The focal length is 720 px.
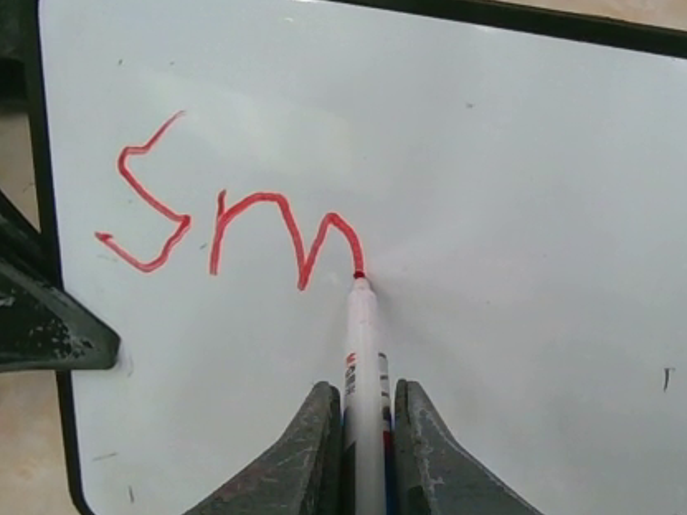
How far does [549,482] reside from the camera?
20.9cm

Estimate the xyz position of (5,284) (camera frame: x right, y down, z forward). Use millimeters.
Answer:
(-106, 9, 231)

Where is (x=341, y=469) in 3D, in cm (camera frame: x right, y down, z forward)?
(0.0, 3.4, 11.3)

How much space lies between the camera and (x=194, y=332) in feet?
0.76

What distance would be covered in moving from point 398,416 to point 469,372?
0.08 metres

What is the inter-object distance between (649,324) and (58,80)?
6.94 inches

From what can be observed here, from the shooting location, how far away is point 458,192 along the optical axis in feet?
0.61

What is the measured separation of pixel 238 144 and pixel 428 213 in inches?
2.19

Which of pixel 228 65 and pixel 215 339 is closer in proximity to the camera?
pixel 228 65

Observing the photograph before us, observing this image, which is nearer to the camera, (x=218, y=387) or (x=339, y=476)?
(x=339, y=476)

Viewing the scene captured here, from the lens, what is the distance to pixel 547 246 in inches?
7.20

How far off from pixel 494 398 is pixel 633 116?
0.09 metres

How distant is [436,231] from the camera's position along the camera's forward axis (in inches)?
7.52

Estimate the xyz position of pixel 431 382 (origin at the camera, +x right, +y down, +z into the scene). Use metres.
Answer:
(0.026, 0.037, 0.209)

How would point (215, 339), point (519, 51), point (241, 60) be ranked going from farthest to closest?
point (215, 339)
point (241, 60)
point (519, 51)

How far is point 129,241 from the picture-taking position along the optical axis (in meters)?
0.22

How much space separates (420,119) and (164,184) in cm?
7.9

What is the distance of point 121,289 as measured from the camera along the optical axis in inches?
9.16

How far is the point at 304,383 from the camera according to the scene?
0.22 metres

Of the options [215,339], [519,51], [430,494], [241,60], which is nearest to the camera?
[430,494]

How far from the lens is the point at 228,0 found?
186 mm

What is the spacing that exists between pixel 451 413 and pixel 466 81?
9.7cm

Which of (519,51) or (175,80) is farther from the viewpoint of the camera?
(175,80)
